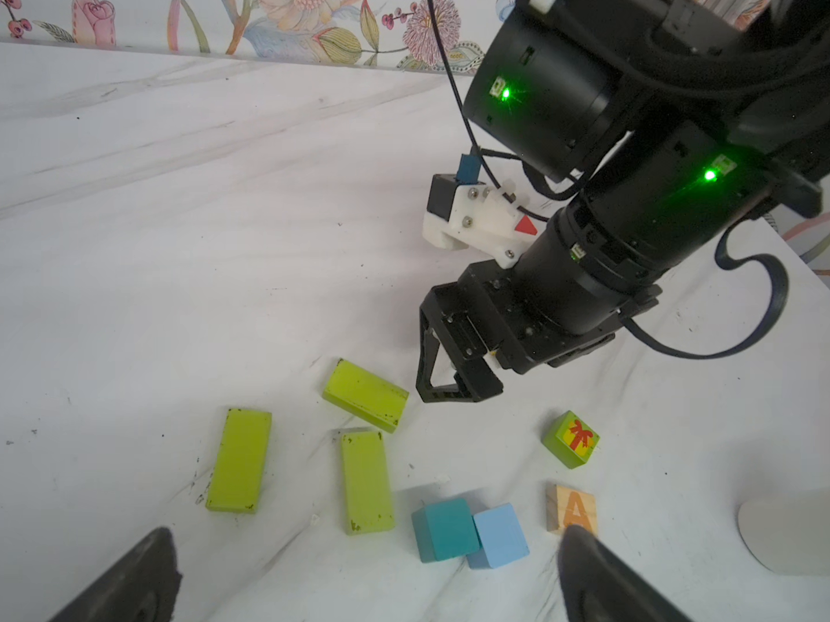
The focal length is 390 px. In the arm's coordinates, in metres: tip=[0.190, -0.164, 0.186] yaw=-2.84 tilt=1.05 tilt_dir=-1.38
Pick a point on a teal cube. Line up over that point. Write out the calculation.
Teal cube: pixel (446, 534)
Going straight down, the gripper lands at: (310, 582)
Offset right in the image ≈ 0.078 m
Offset up in the image ≈ 0.023 m
Image right, in the arm's axes = (cos(yaw), sin(yaw)) = (cos(-2.84), sin(-2.84)) = (-0.955, -0.297)
Image up, in the arm's axes = (-sin(yaw), cos(yaw)) = (0.297, -0.955)
Move = offset right · image right + offset up · image up = 0.078 · (-0.955, -0.297) + 0.023 · (0.297, -0.955) = (-0.068, -0.045) m
Target = tip + move = (0.190, -0.164) + (-0.068, -0.045) = (0.122, -0.209) m
Length of the move = √((-0.068)² + (-0.045)²) = 0.082 m
Already lined up (within 0.02 m)? 0.082 ≥ 0.02, so no
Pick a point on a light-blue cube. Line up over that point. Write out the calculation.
Light-blue cube: pixel (504, 544)
Going straight down, the gripper lands at: (310, 582)
Offset right in the image ≈ 0.117 m
Offset up in the image ≈ 0.018 m
Image right, in the arm's axes = (cos(yaw), sin(yaw)) = (cos(-2.84), sin(-2.84)) = (-0.955, -0.297)
Image up, in the arm's axes = (-sin(yaw), cos(yaw)) = (0.297, -0.955)
Move = offset right · image right + offset up · image up = 0.117 · (-0.955, -0.297) + 0.018 · (0.297, -0.955) = (-0.106, -0.052) m
Target = tip + move = (0.190, -0.164) + (-0.106, -0.052) = (0.084, -0.216) m
Length of the move = √((-0.106)² + (-0.052)²) = 0.118 m
Already lined up (within 0.02 m)? 0.118 ≥ 0.02, so no
